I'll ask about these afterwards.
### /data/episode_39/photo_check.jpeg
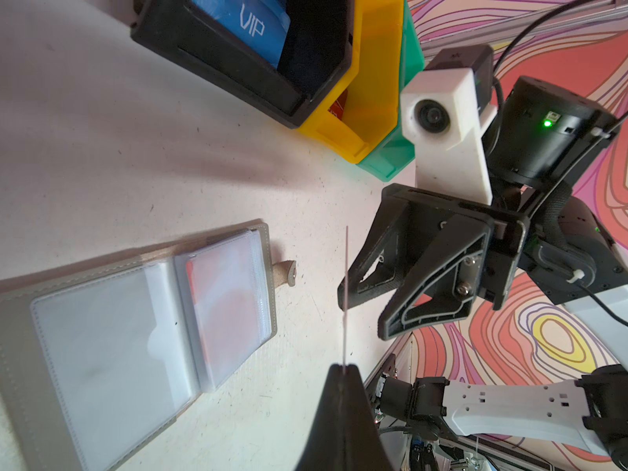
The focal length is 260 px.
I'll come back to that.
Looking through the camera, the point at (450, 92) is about 116 millimetres away.
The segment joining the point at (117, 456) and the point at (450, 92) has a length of 246 millimetres.
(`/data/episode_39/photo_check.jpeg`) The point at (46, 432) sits 134 millimetres from the camera.
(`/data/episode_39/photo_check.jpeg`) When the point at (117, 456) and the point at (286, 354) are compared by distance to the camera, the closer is the point at (117, 456).
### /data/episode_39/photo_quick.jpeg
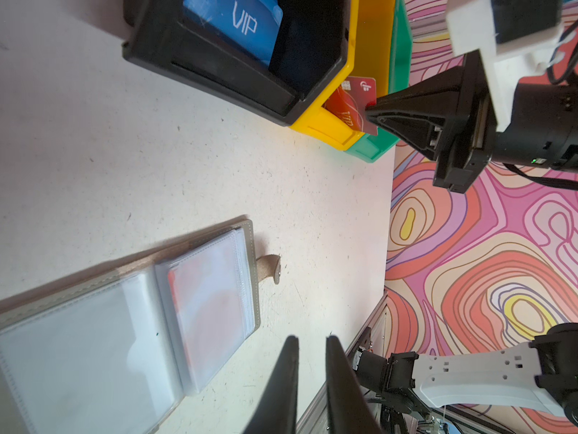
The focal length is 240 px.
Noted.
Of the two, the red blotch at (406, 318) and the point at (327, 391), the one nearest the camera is the point at (327, 391).
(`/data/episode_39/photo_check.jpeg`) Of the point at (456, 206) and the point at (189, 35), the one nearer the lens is the point at (189, 35).
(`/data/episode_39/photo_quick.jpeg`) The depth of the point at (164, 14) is 107 millimetres.
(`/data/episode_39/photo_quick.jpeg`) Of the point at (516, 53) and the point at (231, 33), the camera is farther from the point at (231, 33).
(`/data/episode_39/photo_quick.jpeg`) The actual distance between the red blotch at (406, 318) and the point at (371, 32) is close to 734 millimetres.
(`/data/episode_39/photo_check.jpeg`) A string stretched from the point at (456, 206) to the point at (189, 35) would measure 174 millimetres.
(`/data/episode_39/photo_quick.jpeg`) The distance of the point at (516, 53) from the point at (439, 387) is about 435 millimetres.
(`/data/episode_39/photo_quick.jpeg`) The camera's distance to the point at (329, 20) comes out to 165 millimetres.
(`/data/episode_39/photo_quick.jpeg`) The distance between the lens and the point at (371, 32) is 267 millimetres.
